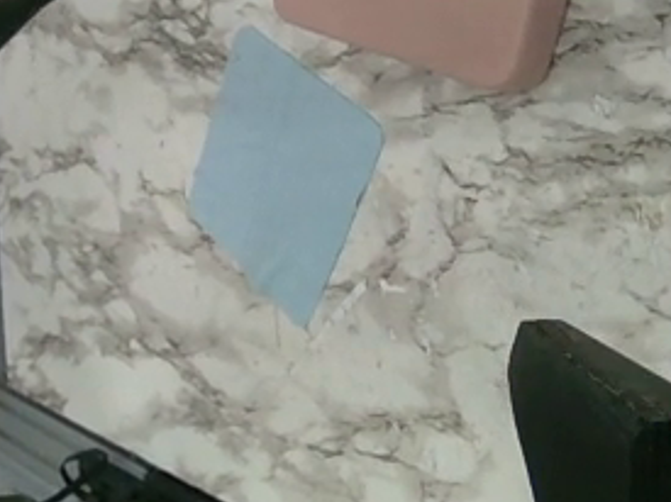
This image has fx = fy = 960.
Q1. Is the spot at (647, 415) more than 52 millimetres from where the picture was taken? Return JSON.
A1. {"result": true}

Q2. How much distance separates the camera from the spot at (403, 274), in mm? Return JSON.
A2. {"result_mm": 509}

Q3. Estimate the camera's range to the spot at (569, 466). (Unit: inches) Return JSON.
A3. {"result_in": 4.9}

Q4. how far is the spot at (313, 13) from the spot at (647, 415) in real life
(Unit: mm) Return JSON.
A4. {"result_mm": 411}

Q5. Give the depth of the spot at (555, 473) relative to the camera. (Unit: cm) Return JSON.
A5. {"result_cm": 13.3}

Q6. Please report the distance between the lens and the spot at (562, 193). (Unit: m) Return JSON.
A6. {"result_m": 0.433}

